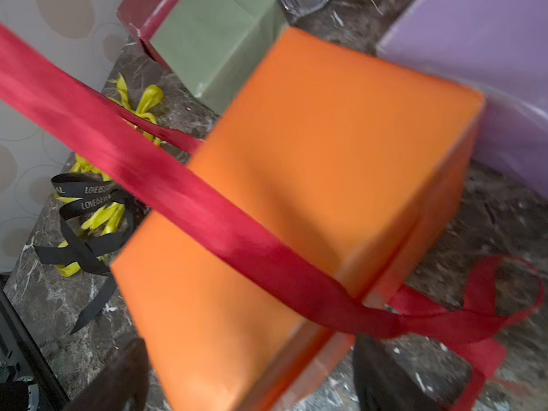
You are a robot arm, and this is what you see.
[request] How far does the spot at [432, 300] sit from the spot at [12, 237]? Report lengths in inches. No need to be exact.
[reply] 29 in
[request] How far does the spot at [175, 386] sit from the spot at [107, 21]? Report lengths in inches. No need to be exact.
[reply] 29 in
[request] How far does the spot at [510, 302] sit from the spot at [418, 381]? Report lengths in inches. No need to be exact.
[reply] 3 in
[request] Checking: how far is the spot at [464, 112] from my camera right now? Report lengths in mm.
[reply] 112 mm
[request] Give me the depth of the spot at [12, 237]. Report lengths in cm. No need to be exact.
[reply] 54 cm
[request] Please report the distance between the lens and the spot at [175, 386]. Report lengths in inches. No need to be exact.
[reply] 5 in
